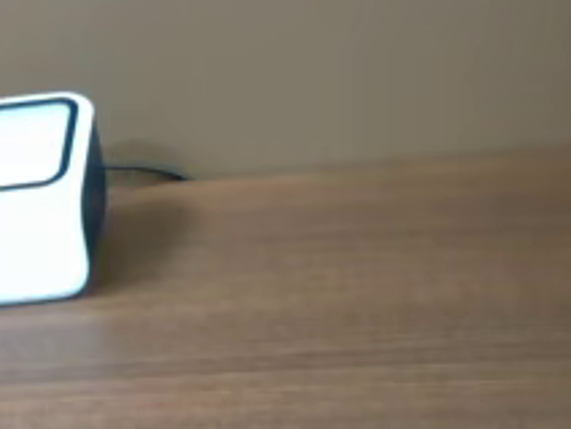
Question: Is it the case that the surface at x=14, y=9 lies farther from the camera than the surface at x=367, y=338?
Answer: yes

Question: Which sits in front relative to the camera, the surface at x=171, y=103 or the surface at x=553, y=230?
Answer: surface at x=553, y=230

Question: The surface at x=133, y=103 is how far from the camera in cm? Digits only.
Answer: 62.1

Question: Tell me the distance from the viewpoint to the surface at x=41, y=187. Measure in cm. Digits only.
Answer: 50.2

Question: Distance of the surface at x=33, y=133 from the lens in cm? Digits only.
Answer: 53.8

